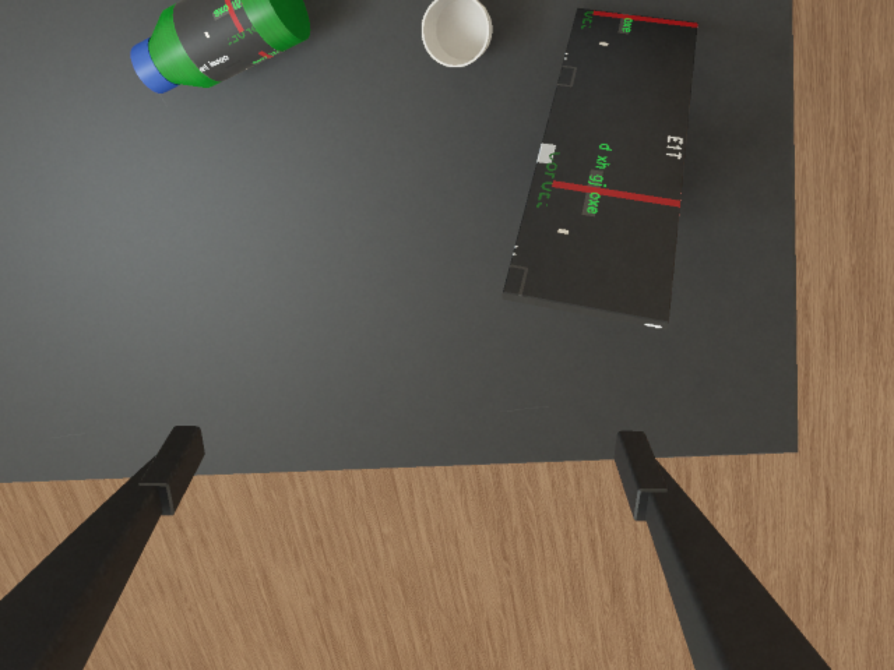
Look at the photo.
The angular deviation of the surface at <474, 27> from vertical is 90°.
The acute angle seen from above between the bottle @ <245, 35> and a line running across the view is 23°.
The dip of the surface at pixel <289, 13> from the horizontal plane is 90°.
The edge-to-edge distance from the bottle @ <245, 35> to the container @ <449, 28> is 6.9 centimetres.
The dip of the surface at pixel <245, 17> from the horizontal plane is 9°.
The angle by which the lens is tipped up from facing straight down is 26°.
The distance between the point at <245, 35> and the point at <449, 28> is 11.3 centimetres.
